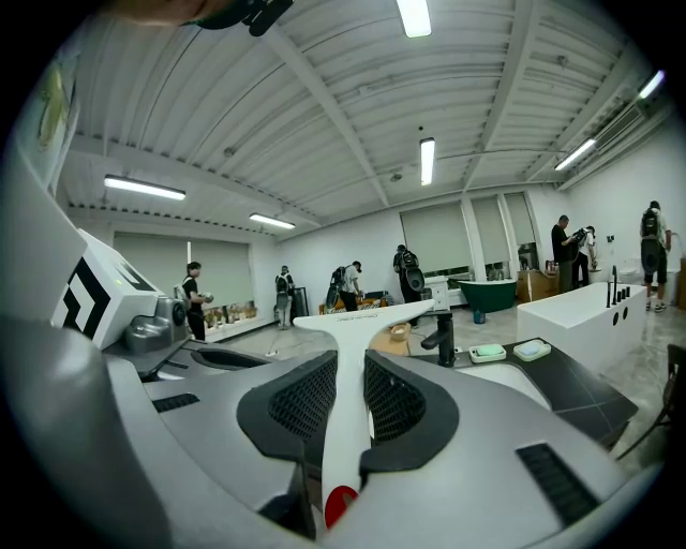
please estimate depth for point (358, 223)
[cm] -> 412.9 cm
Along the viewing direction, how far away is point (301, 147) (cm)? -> 173.2 cm
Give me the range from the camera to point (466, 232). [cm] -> 326.8 cm
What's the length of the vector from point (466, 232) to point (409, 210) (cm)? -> 146.1 cm
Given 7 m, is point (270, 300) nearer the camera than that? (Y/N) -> Y
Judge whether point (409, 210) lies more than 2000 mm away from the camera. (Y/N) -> Y
